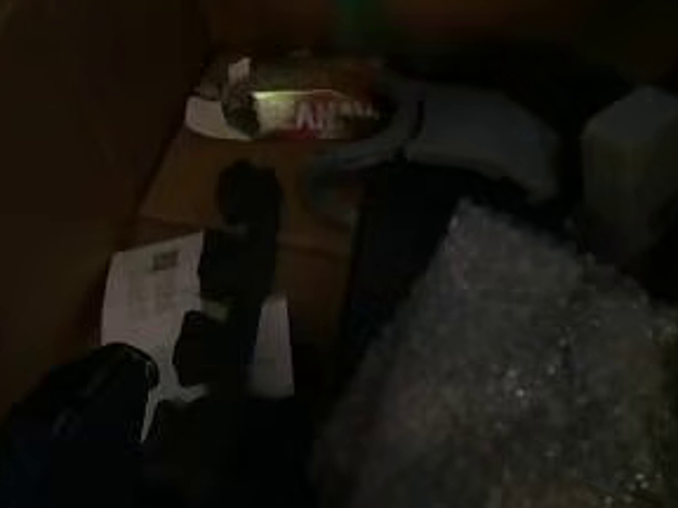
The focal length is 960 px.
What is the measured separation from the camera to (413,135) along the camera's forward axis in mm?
441

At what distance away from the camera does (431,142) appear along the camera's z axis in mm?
437

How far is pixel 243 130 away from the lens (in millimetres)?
490

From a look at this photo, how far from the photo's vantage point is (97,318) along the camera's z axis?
436 mm

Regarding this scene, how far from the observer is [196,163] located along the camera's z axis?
482 mm

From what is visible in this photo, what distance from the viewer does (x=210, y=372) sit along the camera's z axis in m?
0.387

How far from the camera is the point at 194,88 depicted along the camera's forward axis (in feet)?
1.671

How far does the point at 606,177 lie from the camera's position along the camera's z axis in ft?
1.317

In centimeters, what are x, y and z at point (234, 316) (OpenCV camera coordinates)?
(-4.4, 2.6, 40.8)

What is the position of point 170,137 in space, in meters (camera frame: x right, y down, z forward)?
(-0.085, -0.060, 0.489)

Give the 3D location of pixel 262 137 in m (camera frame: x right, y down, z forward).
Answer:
(-0.039, -0.061, 0.491)

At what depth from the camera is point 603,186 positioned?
404 mm
